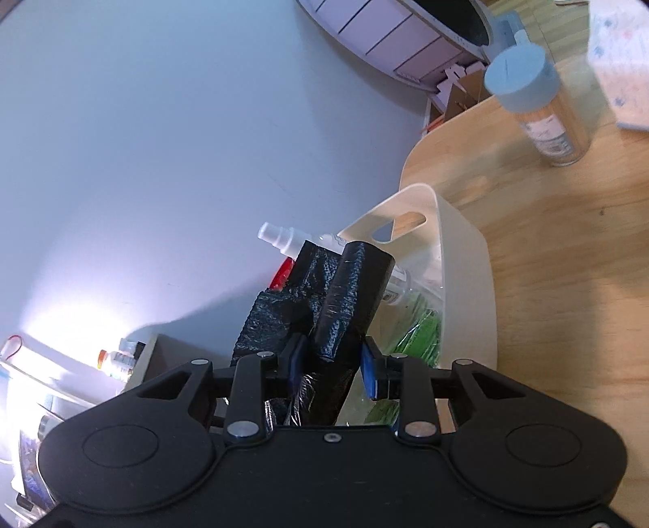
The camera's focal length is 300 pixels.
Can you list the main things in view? In view are a black gripper, rolled black plastic, a cream bin with a handle hole, a bottle with a white nozzle, something green in clear plastic, a jar with a blue lid, a wooden surface and part of a large round object.
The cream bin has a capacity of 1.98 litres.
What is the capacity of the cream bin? The cream bin has a capacity of 1.98 litres.
Farther one, the white spray bottle at (x=283, y=238) or pixel (x=214, y=68)? pixel (x=214, y=68)
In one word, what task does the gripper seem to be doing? Tidying
Depth check: which is nearer the camera, pixel (x=253, y=32) or the cream container at (x=466, y=260)? cream container at (x=466, y=260)
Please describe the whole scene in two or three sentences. A black two-fingered gripper is held over a light wooden surface next to a pale wall, close to some rolled black plastic and a cream bin holding a few items. A jar with a blue lid stands on the wood, and part of a large round object with a panelled rim shows at the top. A bright patch of light falls on the wall at the left, near a few small items.
